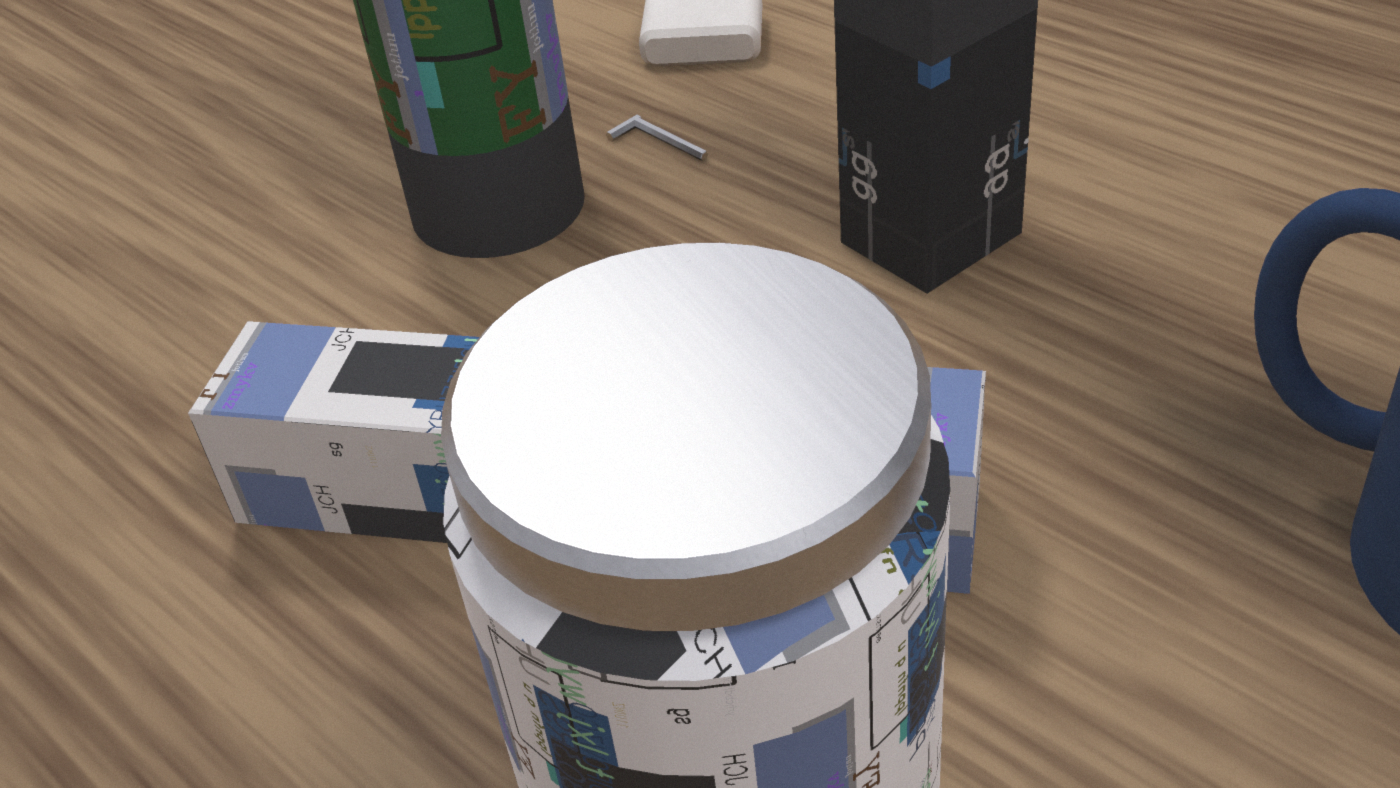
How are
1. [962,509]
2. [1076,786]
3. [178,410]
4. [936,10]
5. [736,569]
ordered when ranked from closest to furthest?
[736,569], [1076,786], [962,509], [936,10], [178,410]

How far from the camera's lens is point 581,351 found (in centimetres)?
23.6

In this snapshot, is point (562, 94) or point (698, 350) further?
point (562, 94)

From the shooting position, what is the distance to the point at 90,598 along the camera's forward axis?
1.308ft

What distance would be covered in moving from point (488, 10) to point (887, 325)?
24.7 centimetres

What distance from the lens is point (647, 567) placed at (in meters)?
0.20

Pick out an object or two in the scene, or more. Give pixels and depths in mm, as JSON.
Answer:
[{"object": "hex key", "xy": [656, 134], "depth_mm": 538}]

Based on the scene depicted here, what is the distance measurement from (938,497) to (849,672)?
3.1cm

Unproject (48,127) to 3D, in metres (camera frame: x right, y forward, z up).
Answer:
(-0.253, 0.584, 0.103)

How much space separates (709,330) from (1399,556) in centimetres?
19.8

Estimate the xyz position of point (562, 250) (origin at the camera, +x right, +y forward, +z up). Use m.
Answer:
(-0.045, 0.496, 0.047)

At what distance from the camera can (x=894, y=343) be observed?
0.23 m

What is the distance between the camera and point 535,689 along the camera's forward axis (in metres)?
0.23

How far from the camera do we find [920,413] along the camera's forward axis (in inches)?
8.66

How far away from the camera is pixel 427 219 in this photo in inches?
19.44

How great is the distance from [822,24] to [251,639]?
33.6 centimetres

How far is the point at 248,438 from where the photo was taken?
1.274ft

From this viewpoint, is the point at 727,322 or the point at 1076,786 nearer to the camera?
the point at 727,322
